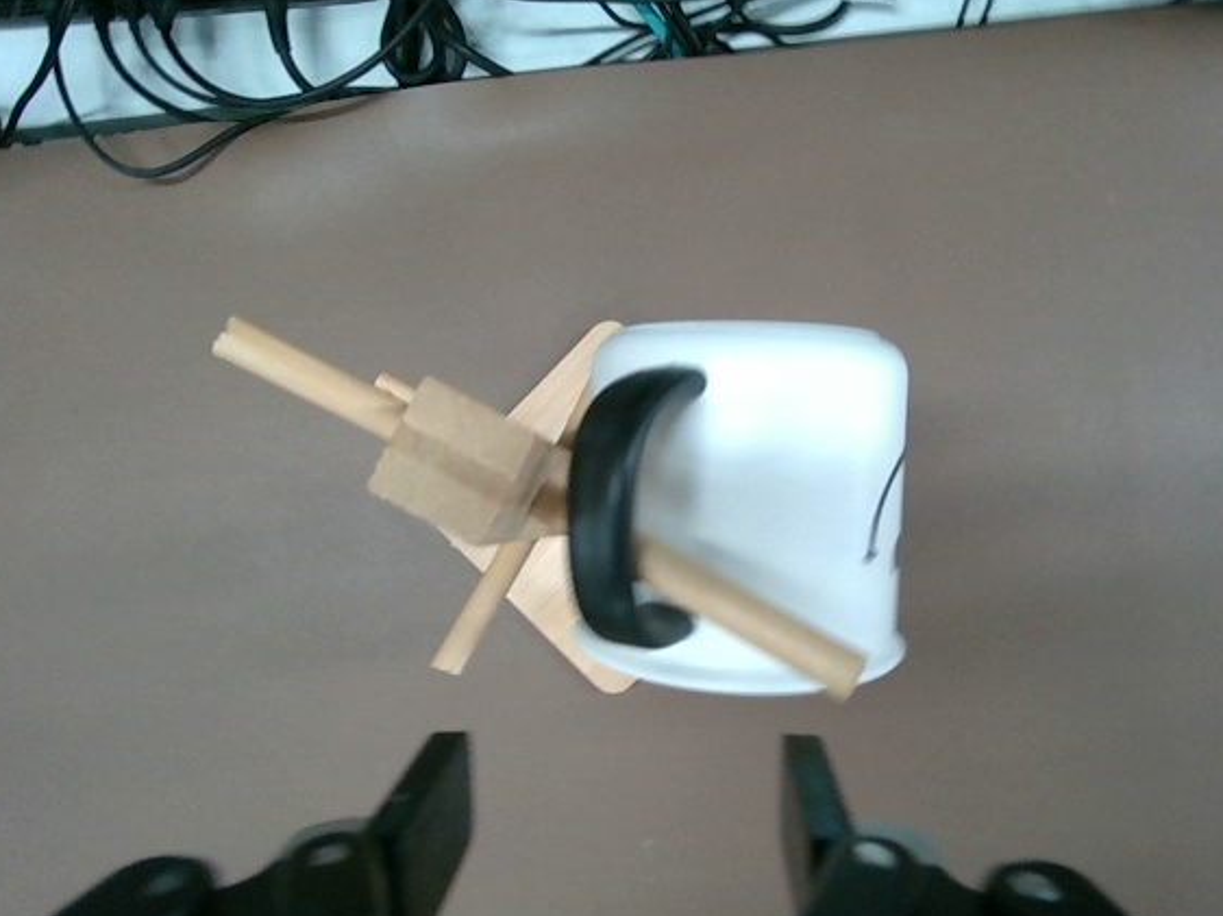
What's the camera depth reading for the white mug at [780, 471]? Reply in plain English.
From where the picture was taken, the white mug at [780, 471] is about 209mm away.
